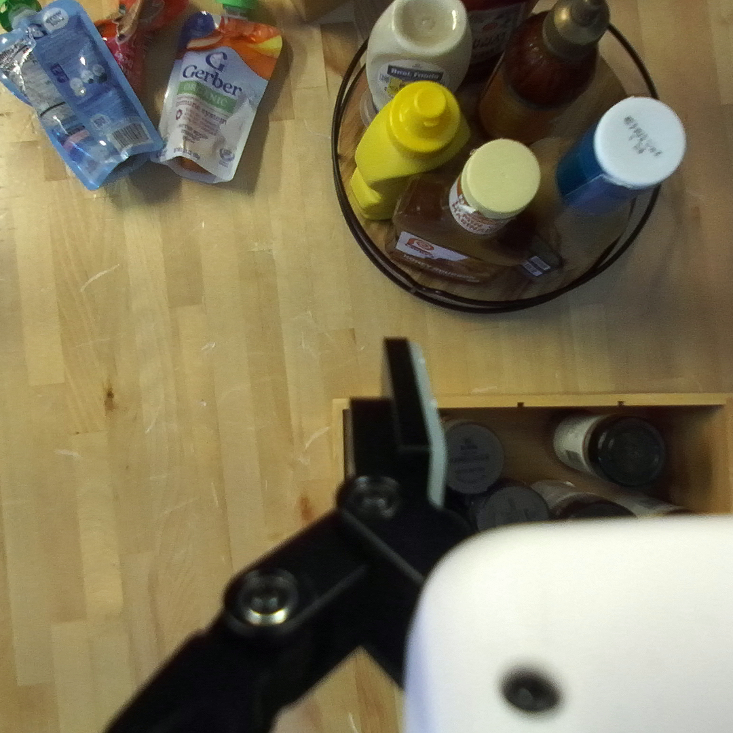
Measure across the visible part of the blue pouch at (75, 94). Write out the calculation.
Real span ≈ 7.1 cm
Edges: (40, 121), (117, 63)
Span in the image = √((117 − 40)² + (121 − 63)²) = 96 px
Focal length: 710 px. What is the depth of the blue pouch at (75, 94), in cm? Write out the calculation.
Distance = focal length × real span ÷ span in the image = 710 × 7.1 ÷ 96 = 52.5 cm
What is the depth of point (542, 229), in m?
0.423
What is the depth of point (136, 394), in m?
0.547
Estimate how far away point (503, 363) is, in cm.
55.3
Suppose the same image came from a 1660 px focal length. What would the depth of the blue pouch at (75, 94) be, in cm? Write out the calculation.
Distance = focal length × real span ÷ span in the image = 1660 × 7.1 ÷ 96 = 122.8 cm
